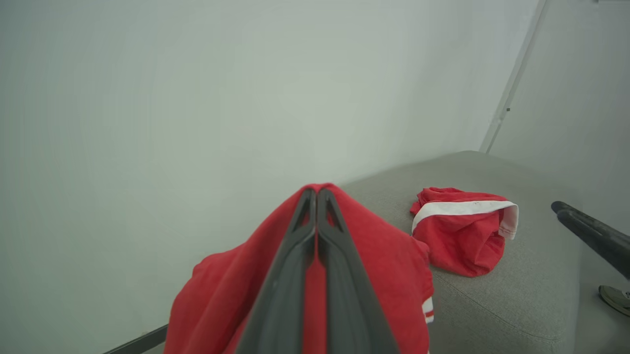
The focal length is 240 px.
distant one of point x=228, y=187, point x=353, y=162: Point x=353, y=162
estimated depth of point x=99, y=62: 0.288 m
est. distance point x=444, y=304 to point x=157, y=227: 0.534 m
